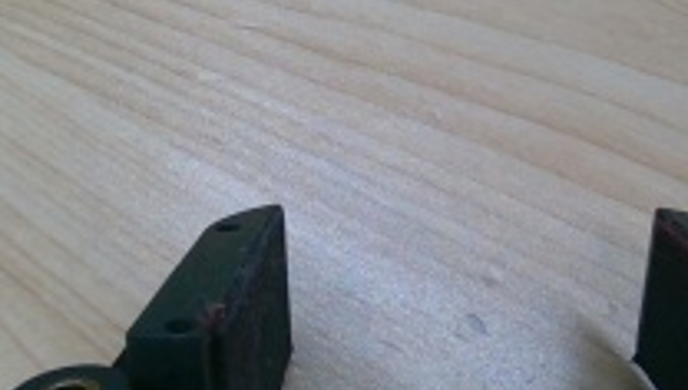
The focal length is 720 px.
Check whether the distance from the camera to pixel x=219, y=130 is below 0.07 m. nope
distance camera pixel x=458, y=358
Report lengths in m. I'd say 0.110 m.
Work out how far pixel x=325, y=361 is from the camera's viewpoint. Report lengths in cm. Its depth is about 11.1 cm.
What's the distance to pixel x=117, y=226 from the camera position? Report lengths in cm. 12.4 cm or so.
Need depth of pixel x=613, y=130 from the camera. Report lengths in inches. Roughly 5.3 in from the viewpoint.
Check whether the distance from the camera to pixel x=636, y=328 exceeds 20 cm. nope
